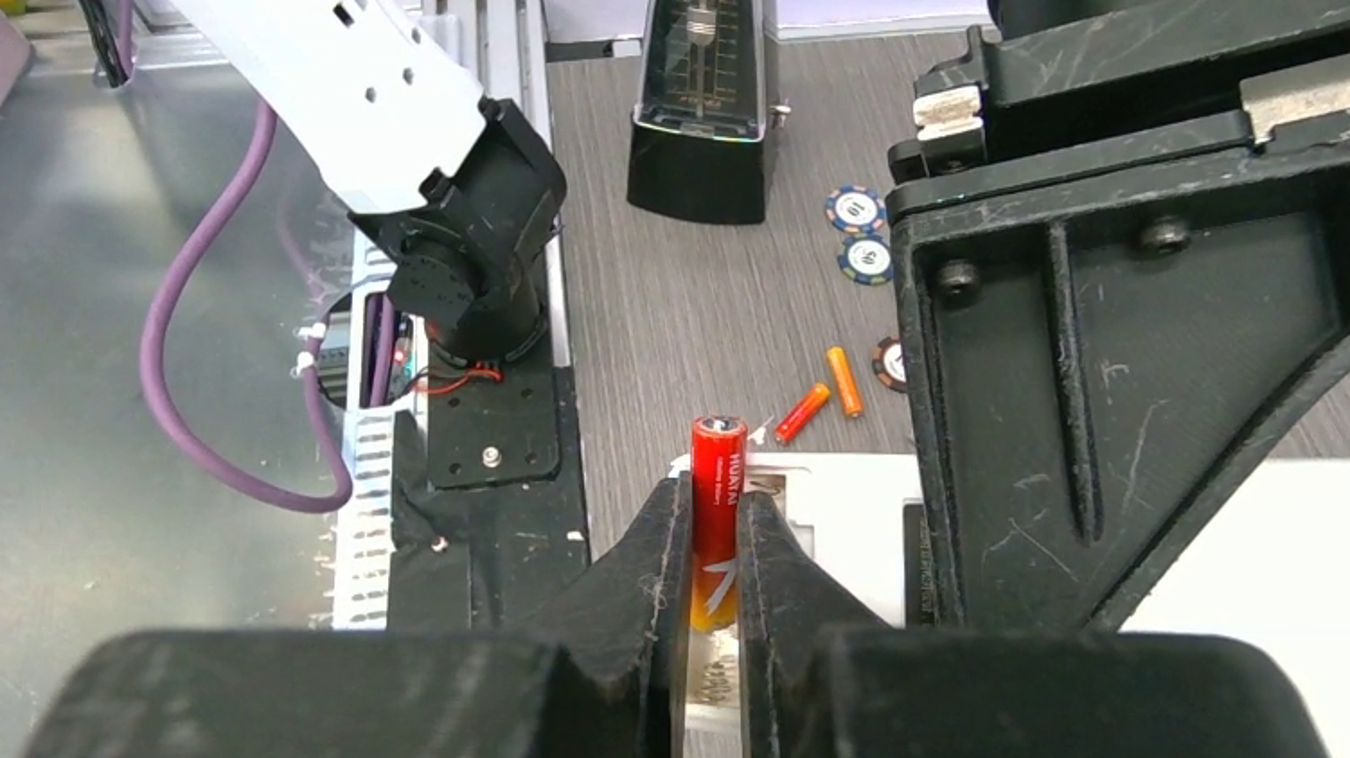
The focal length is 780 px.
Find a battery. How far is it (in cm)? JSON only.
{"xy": [716, 475], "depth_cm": 14.0}
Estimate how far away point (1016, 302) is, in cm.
12.2
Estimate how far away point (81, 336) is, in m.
0.45
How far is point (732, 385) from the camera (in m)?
0.46
